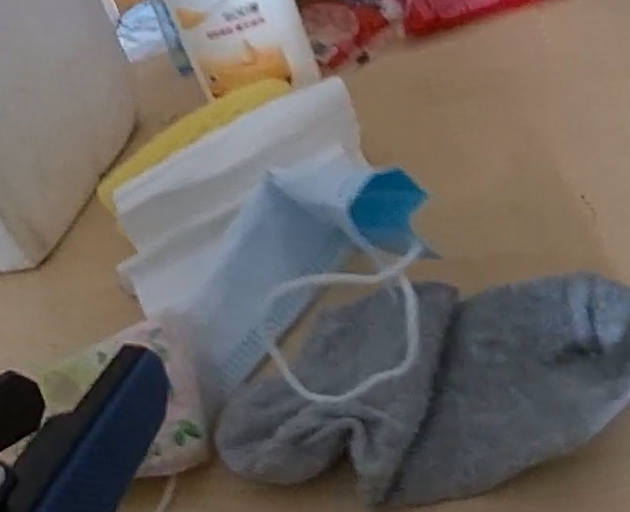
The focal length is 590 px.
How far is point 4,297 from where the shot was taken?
32.2 cm

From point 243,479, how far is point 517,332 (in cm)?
10.0

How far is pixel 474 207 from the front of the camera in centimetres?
23.9

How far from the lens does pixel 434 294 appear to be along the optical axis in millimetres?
173

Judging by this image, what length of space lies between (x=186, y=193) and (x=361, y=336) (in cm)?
10.6

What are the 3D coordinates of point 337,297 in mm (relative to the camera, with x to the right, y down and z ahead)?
(9, 16, 228)

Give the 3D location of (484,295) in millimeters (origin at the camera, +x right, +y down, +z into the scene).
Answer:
(54, 13, 184)

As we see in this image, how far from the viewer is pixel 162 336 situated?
0.627 feet

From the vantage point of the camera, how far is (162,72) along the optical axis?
0.521 m

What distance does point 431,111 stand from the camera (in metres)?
0.307

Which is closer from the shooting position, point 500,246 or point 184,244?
point 500,246

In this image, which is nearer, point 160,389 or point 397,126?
point 160,389

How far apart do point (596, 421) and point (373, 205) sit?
0.280 ft

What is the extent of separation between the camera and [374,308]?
195mm

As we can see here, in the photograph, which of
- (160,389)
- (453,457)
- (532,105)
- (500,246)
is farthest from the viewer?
(532,105)

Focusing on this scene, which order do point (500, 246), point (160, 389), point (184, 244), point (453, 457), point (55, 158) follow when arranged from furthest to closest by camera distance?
1. point (55, 158)
2. point (184, 244)
3. point (500, 246)
4. point (453, 457)
5. point (160, 389)

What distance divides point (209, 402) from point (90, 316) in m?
0.118

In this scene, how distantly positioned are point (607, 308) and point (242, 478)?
0.125 m

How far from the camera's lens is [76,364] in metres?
0.201

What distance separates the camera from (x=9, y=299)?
1.049 feet

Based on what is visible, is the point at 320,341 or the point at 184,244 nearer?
the point at 320,341

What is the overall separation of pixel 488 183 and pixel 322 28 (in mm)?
213

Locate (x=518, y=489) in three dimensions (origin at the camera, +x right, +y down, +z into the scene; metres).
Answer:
(0.054, 0.067, 0.147)
